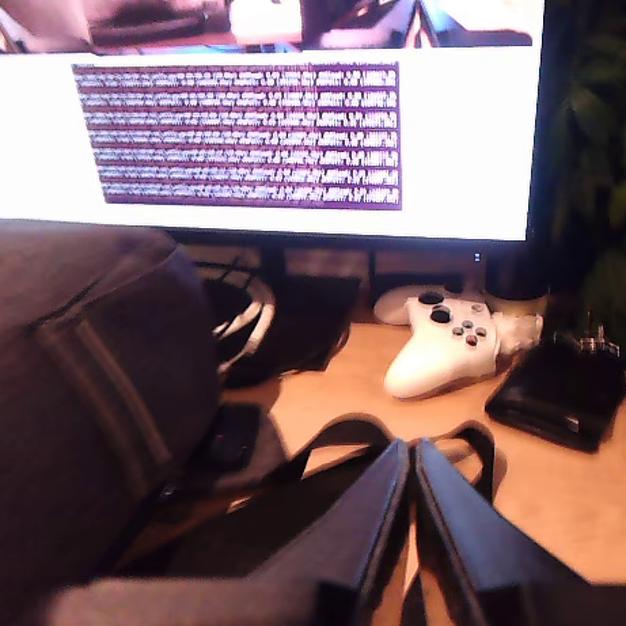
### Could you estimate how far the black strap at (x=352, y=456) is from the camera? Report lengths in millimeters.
Close to 461 mm.

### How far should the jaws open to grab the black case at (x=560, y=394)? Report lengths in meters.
Probably around 0.095 m.

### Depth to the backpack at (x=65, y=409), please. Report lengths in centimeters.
I'd say 34.1 cm.

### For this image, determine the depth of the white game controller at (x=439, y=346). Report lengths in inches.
The white game controller at (x=439, y=346) sits about 21.3 in away.

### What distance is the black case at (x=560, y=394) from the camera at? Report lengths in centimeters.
51.5 cm, roughly.

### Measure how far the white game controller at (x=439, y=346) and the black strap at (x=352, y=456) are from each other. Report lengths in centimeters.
Roughly 13.4 cm in a straight line.

